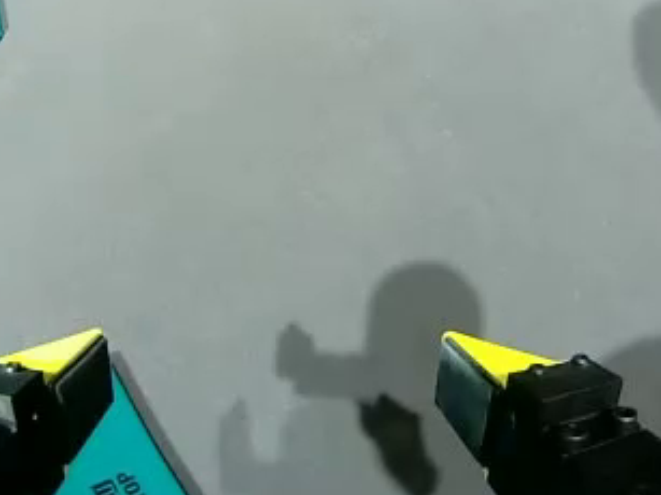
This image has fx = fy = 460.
**Question:** Along the viewing direction, how far away is point x=175, y=263? Answer in a sentence.
**Answer:** In camera coordinates, point x=175, y=263 has a depth of 12.2 in.

**Question:** Is point x=173, y=147 more distant from the camera than 6.8 in? True or false?
**Answer:** true

**Question:** Checking: how far is point x=563, y=229 from my camera right now? Answer in a sentence.
**Answer:** From the viewpoint of this photo, point x=563, y=229 is 11.3 in away.

**Question:** What's the camera depth reading for point x=205, y=181? Answer in a sentence.
**Answer:** Judging by eye, point x=205, y=181 is 12.6 in from the camera.

**Question:** Estimate the distance from the camera to point x=313, y=147. Answer in a sentence.
**Answer:** The camera sees point x=313, y=147 at a depth of 12.5 in.

**Question:** How far does point x=181, y=360 lie from the point of view of this shot? Answer in a sentence.
**Answer:** The z-distance from the camera to point x=181, y=360 is 11.7 in.

**Question:** How far into the scene is point x=364, y=261, counting from the camera? Answer in a sentence.
**Answer:** The z-distance from the camera to point x=364, y=261 is 11.8 in.

